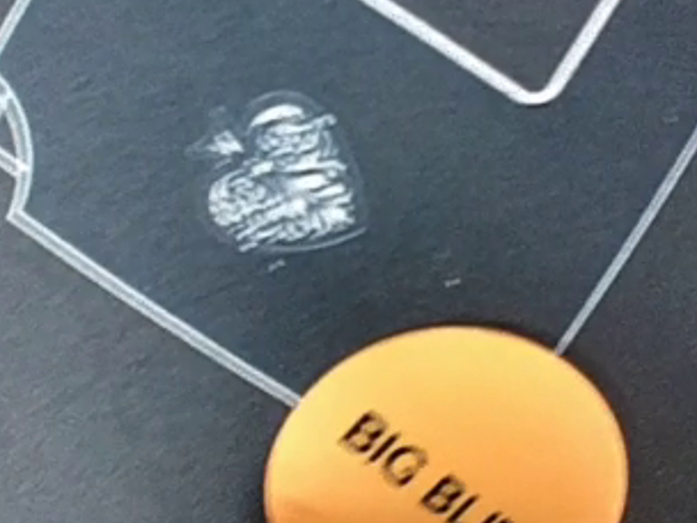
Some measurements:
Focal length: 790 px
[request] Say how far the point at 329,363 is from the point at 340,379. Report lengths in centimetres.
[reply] Looks like 0.4 cm.
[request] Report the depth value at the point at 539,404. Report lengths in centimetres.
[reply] 10.0 cm or so.
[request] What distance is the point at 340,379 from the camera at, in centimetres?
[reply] Estimated at 10.0 cm.
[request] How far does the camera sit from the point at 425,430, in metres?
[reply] The camera is 0.101 m from the point at 425,430.
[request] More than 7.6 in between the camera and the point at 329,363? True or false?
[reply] false
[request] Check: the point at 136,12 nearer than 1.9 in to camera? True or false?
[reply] false
